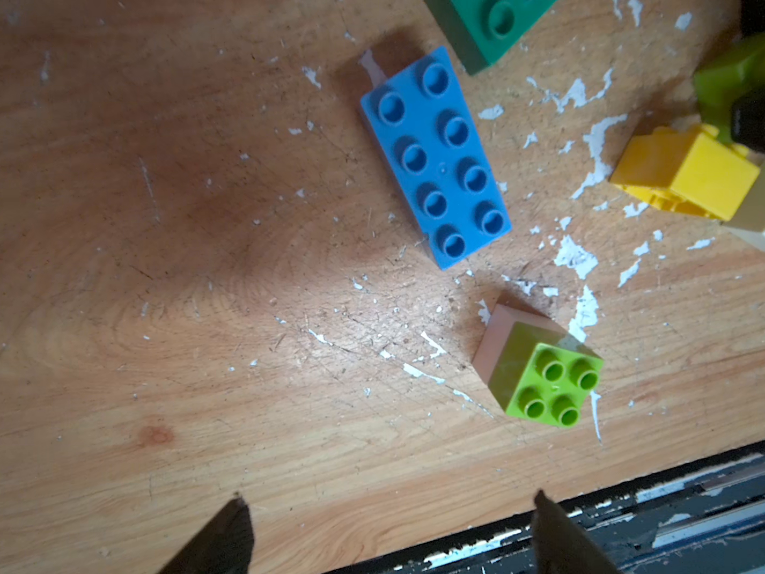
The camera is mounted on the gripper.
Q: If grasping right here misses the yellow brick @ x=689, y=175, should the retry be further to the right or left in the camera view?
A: right
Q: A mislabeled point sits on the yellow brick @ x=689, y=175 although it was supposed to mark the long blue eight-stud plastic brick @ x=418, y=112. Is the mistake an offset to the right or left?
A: right
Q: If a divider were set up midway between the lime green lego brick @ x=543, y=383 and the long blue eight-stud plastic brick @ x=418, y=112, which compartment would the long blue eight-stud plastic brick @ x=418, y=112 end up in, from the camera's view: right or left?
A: left
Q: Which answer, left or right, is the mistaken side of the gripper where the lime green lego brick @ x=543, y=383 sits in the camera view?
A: left
